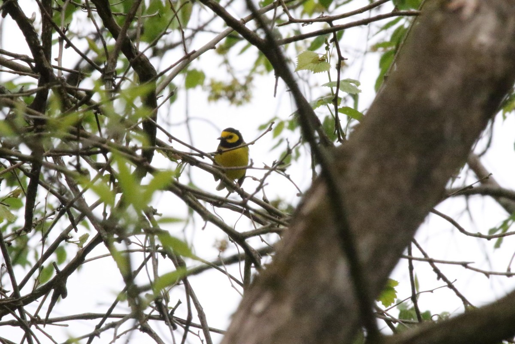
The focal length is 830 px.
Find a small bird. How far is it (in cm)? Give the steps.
Position in the image: (231, 156)
Edges: (231, 127), (232, 190)
Apparent size = sqrt((232 - 231)^2 + (190 - 127)^2) = 63 px
Actual size ≈ 10.3 cm
Distance from the camera = focal length * actual size / apparent size = 830 * 10.3 / 63 = 135.7 cm
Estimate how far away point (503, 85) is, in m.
0.60
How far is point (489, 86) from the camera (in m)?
0.60
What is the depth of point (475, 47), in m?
0.60
